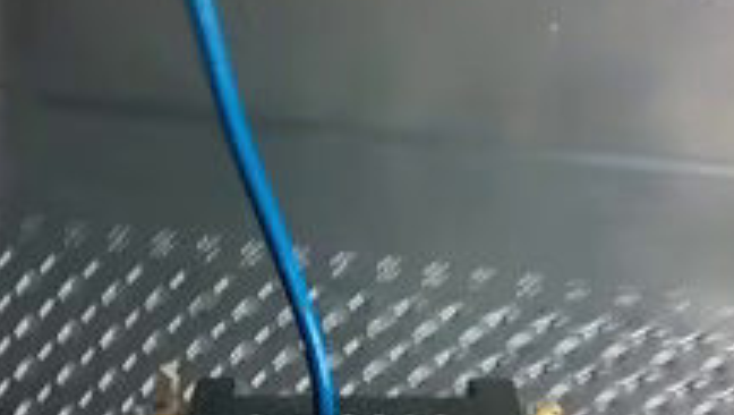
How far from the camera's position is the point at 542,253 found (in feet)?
1.399

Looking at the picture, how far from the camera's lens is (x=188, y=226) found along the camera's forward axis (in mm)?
442

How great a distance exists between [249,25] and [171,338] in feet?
0.459

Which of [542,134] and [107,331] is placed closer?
[542,134]

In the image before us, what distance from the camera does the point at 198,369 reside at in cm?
45.1

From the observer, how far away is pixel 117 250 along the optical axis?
447 millimetres

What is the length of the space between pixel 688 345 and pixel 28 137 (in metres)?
0.293

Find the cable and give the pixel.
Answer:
[242, 161]

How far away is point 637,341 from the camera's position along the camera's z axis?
1.404 feet

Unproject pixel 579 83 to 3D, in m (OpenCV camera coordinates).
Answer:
(0.084, -0.049, 0.415)

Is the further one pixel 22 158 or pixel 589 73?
pixel 22 158

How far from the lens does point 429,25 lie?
418 millimetres

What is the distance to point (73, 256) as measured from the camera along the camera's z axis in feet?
1.476

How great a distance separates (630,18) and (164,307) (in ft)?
0.746

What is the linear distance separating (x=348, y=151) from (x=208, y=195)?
63 mm

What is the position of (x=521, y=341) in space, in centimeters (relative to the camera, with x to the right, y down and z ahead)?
(6.6, 5.7, 43.5)

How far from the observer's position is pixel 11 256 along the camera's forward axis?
45.3cm
